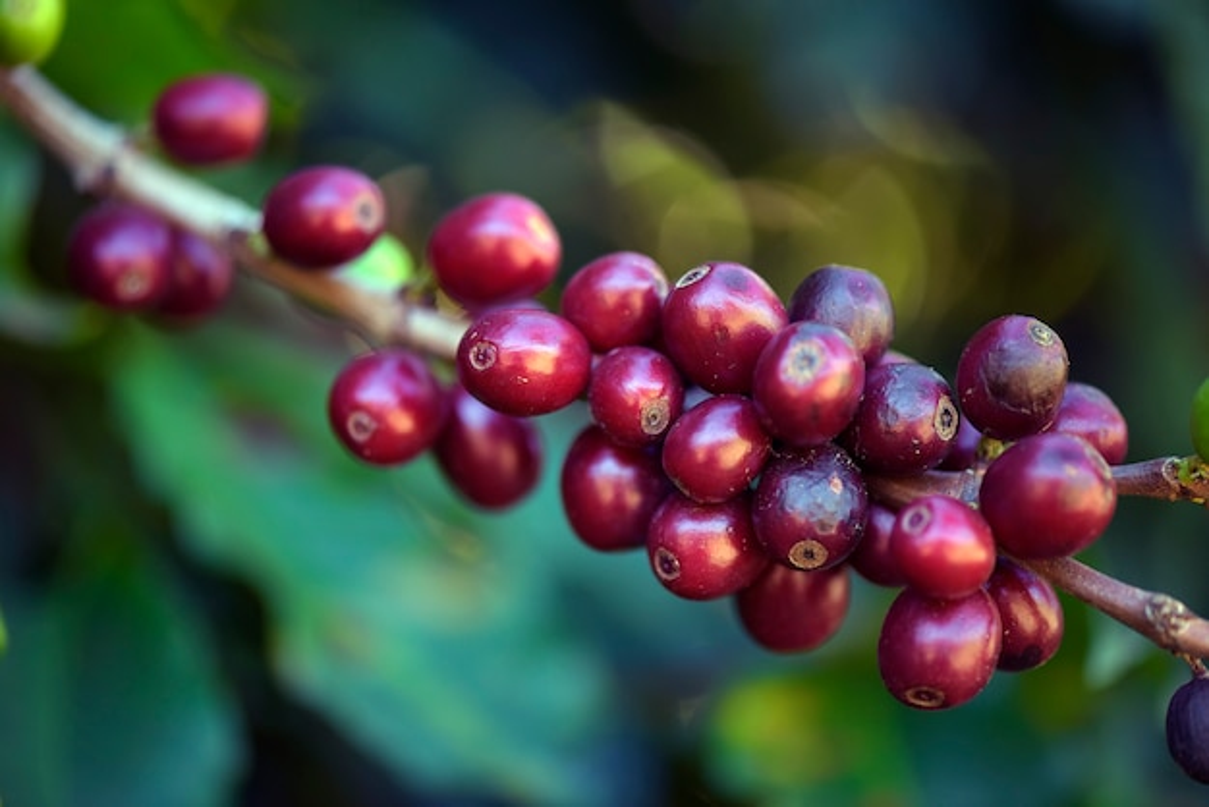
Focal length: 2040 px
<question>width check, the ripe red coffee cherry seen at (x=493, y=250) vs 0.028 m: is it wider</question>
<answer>No</answer>
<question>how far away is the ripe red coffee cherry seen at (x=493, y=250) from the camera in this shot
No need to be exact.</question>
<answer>0.23 m</answer>
